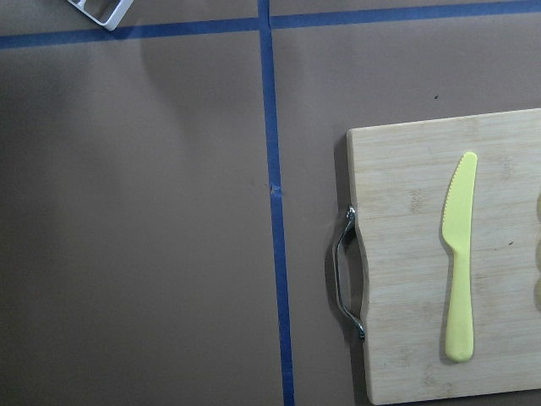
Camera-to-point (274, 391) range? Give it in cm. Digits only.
34.7
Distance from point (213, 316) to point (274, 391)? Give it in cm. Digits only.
8.6
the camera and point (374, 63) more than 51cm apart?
No
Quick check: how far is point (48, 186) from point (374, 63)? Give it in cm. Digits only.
28.5
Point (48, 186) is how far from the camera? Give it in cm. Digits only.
32.3
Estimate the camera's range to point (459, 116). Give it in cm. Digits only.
32.2
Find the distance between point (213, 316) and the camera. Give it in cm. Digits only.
33.9
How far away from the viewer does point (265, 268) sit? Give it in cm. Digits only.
33.5
